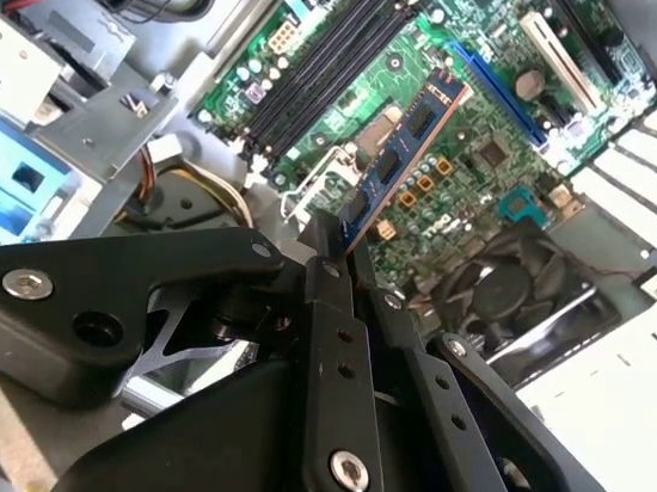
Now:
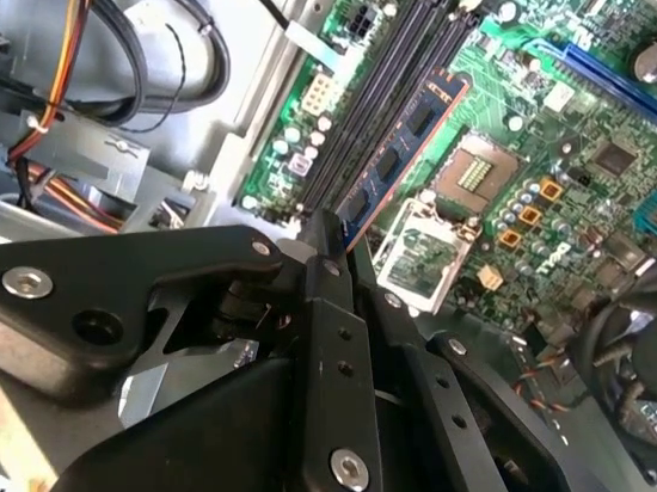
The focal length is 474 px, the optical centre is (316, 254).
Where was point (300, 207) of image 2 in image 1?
[247, 130]
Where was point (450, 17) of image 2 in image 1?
[396, 6]
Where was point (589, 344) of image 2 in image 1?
[447, 289]
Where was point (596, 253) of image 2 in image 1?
[468, 227]
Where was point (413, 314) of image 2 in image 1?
hidden
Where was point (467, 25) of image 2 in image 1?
[406, 16]
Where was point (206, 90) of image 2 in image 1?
[189, 9]
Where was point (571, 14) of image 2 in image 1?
[481, 32]
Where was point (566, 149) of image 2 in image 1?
[461, 137]
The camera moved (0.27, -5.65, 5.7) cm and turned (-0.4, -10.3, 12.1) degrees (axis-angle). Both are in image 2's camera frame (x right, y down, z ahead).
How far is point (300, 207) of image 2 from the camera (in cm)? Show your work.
Same point in image 1: (247, 130)
Lens distortion: small
Corrected for the turn = (247, 130) rotated by (0.4, 10.3, -12.1) degrees = (308, 136)
Parallax in y = 136 − 207 = -71 px
Pixels from centre = 136 − 254 = -118 px
Depth = (focal length × move down − pixels from centre × move ahead) / parallax = (474 × (-5.65) − (-118) × 5.7) / (-71) = (-2678.1 − (-672.6)) / (-71) = -2005.5 / (-71) = 28.2 cm
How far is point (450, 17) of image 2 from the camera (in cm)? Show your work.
Same point in image 1: (396, 6)
Lens distortion: small
Corrected for the turn = (396, 6) rotated by (0.4, 10.3, -12.1) degrees = (429, -29)
Parallax in y = -29 − 17 = -46 px
Pixels from centre = -29 − 254 = -283 px
Depth = (focal length × move down − pixels from centre × move ahead) / parallax = (474 × (-5.65) − (-283) × 5.7) / (-46) = (-2678.1 − (-1613.1)) / (-46) = -1065 / (-46) = 23.2 cm
